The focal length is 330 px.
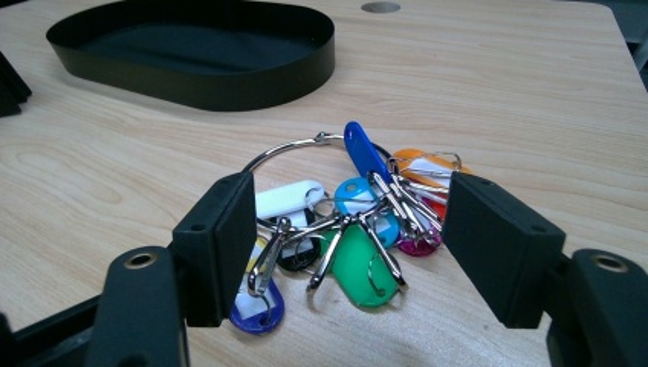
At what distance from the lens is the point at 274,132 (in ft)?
0.74

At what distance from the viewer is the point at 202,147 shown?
0.713ft

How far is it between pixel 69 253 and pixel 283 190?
10.8 cm

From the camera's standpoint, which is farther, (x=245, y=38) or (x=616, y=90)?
(x=245, y=38)

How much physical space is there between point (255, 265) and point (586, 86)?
0.919 ft

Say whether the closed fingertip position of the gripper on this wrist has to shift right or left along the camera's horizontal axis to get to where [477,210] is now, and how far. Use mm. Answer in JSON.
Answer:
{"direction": "right", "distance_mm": 30}

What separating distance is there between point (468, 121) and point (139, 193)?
0.697 feet

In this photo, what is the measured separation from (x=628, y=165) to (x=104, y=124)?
341mm

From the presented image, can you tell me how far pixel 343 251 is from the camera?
0.14 metres

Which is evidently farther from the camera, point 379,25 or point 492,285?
point 379,25

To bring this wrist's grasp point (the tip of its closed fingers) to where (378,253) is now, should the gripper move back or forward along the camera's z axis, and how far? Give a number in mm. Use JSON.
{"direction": "forward", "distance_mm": 25}

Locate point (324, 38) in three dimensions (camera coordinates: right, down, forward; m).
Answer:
(0.001, -0.135, 0.310)

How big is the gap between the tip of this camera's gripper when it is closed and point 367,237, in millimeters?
38

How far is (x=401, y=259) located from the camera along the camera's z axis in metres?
0.15

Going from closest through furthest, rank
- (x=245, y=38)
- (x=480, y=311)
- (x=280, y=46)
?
1. (x=480, y=311)
2. (x=280, y=46)
3. (x=245, y=38)

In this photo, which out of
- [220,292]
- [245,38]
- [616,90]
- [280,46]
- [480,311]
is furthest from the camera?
[245,38]

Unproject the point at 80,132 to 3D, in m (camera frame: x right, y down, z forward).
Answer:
(-0.176, -0.037, 0.238)

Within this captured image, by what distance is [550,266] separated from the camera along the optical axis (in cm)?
6.8

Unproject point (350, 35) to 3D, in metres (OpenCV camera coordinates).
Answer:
(0.029, -0.154, 0.348)

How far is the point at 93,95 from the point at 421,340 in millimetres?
306

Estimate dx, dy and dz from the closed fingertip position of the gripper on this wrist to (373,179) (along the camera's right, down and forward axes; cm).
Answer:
(1.5, -0.8, 4.6)

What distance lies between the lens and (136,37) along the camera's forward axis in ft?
1.23

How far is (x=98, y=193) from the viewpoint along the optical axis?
190 millimetres

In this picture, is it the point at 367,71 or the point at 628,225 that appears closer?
the point at 628,225

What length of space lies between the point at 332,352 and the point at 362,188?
80 millimetres

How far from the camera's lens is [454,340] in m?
0.12

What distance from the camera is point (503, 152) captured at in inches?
7.90
